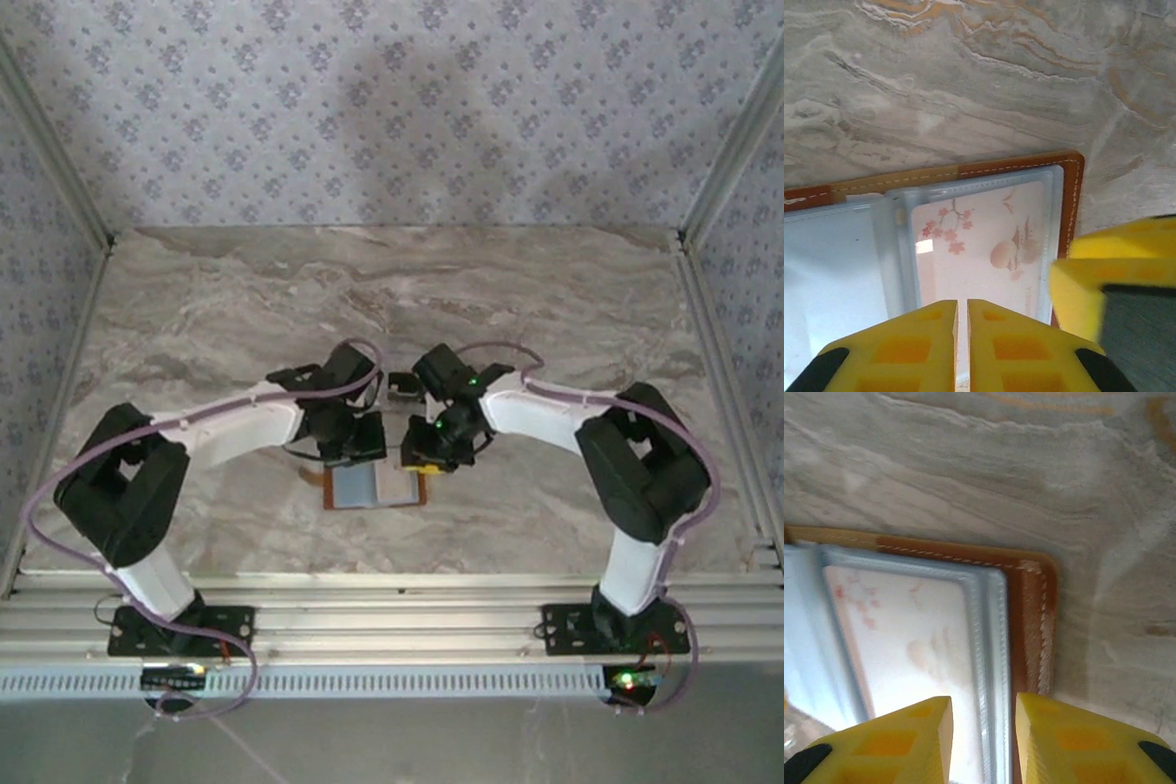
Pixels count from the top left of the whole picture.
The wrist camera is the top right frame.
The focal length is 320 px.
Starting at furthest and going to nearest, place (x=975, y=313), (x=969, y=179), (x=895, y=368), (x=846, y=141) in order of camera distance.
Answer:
1. (x=969, y=179)
2. (x=846, y=141)
3. (x=975, y=313)
4. (x=895, y=368)

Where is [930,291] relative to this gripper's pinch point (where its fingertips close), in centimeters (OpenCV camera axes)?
(-1.4, 0.1, 2.9)

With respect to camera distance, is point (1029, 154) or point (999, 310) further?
point (1029, 154)

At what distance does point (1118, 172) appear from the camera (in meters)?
0.162

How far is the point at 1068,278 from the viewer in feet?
0.364

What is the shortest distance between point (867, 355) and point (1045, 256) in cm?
10.3

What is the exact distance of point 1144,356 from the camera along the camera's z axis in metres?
0.088

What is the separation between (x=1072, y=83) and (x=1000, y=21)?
4.0 centimetres

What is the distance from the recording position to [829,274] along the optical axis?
0.103 metres

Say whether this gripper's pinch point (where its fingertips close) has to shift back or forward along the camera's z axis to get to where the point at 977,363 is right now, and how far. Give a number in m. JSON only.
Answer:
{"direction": "back", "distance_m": 0.034}

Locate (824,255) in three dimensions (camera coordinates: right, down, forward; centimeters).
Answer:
(-5.1, 2.0, 10.1)

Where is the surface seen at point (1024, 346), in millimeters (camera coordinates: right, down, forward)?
(10, 33, 71)

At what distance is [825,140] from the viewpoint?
96mm

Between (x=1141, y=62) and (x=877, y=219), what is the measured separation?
12.9 cm

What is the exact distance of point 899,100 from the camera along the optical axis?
0.102m

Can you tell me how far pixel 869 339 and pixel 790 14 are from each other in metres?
0.085

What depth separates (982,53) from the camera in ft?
0.360

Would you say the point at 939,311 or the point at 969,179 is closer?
the point at 939,311

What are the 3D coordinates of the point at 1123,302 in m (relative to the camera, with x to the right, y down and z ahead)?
(0.039, 0.029, 0.089)

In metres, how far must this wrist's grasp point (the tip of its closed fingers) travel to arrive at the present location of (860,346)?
0.036

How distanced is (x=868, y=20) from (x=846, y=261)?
0.248ft

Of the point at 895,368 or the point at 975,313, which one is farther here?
the point at 975,313

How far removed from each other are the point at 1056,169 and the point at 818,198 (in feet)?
0.305

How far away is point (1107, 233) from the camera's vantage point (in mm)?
139

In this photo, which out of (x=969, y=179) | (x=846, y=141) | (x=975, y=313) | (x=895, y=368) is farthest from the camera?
(x=969, y=179)

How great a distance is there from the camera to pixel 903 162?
110 mm

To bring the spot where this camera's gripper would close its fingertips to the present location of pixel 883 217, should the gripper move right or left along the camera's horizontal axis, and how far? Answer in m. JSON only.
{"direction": "left", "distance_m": 0.027}
